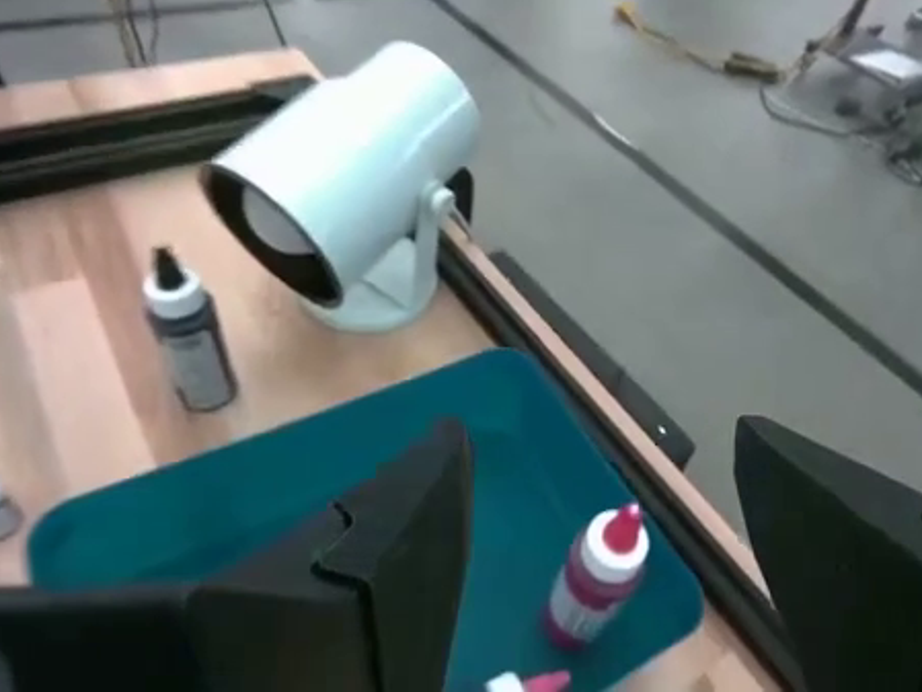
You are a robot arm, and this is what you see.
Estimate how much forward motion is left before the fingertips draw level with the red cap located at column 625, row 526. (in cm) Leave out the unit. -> 13.8
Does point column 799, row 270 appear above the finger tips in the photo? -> yes
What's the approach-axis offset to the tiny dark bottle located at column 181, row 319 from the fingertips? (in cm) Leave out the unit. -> 23.8
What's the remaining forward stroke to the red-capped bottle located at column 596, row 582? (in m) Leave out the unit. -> 0.139
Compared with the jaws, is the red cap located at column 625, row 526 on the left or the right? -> right
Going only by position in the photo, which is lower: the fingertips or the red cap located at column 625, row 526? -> the red cap located at column 625, row 526
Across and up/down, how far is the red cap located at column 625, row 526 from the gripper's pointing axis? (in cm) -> right by 2.4, down by 12.3
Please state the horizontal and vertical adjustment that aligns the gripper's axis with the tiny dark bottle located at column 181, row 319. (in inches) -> left by 8.1, down by 2.6
